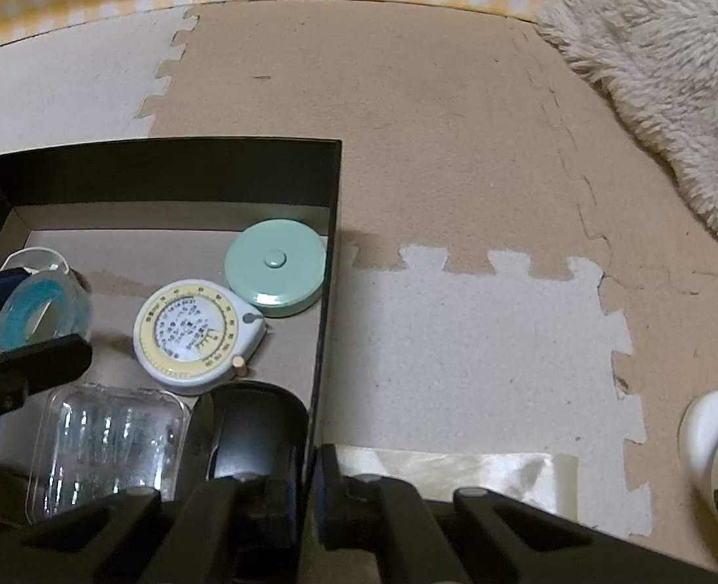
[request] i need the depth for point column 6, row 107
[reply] about 319 millimeters
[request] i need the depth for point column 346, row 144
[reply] about 290 millimeters
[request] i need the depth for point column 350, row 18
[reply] about 370 millimeters
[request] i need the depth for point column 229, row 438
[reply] about 169 millimeters
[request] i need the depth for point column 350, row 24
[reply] about 365 millimeters
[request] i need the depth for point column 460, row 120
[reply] about 307 millimeters
